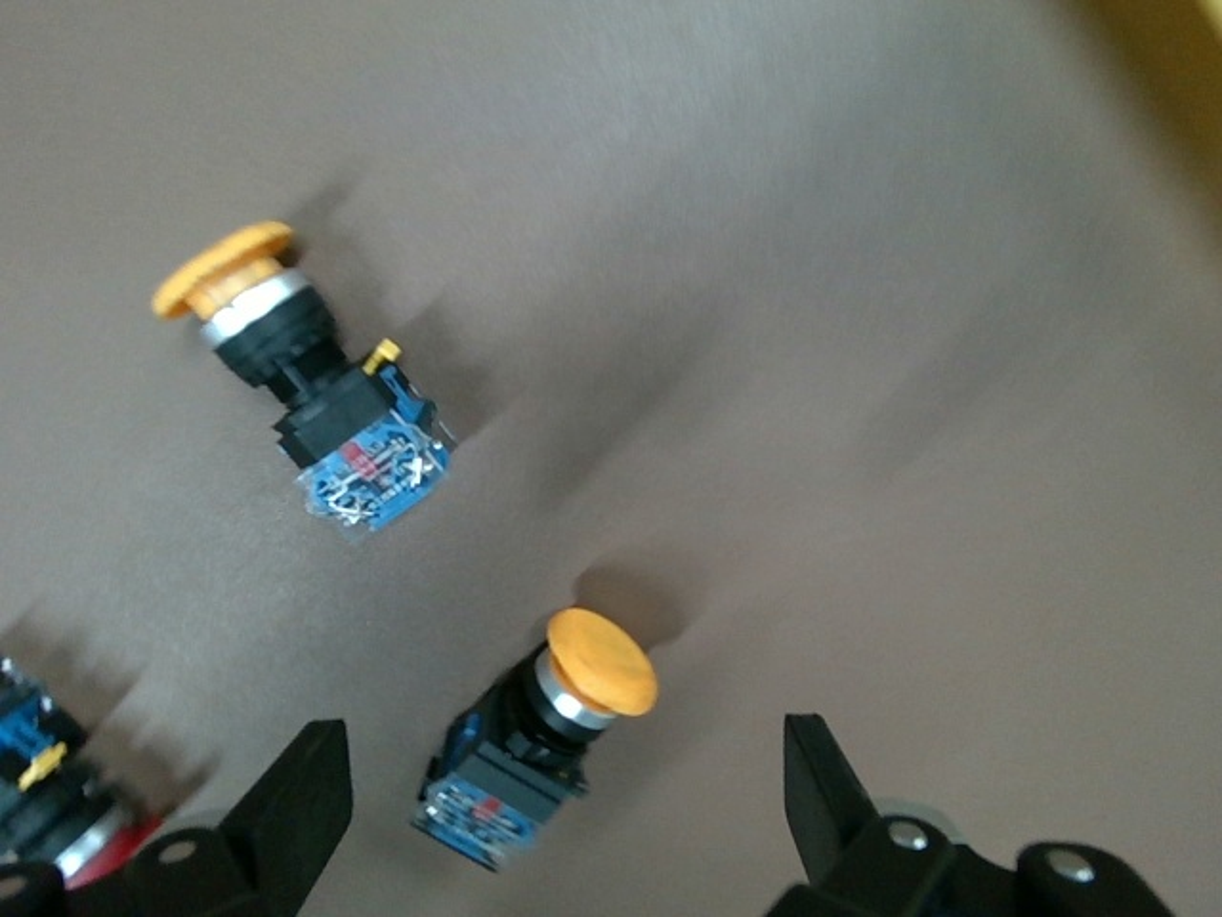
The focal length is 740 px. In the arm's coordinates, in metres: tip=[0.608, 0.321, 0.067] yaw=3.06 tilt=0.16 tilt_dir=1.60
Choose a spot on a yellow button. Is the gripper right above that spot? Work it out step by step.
Yellow button: pixel (600, 660)
Spot straight below the gripper: (572, 626)
Gap right in the image: about 0.008 m
Gap up in the image: about -0.008 m
Image right, in the arm's axes = (cos(yaw), sin(yaw)) = (cos(3.06), sin(3.06)) = (-0.997, 0.082)
Image up, in the arm's axes = (-sin(yaw), cos(yaw)) = (-0.082, -0.997)
Move = gap right * image right + gap up * image up = 0.008 * (-0.997, 0.082) + (-0.008) * (-0.082, -0.997) = (-0.007, 0.009) m
Target = tip + move = (0.608, 0.321) + (-0.007, 0.009) = (0.601, 0.330) m
Length of the move = sqrt((-0.007)^2 + 0.009^2) = 0.011 m
Lined up (within 0.02 m)? 0.011 < 0.02, so yes
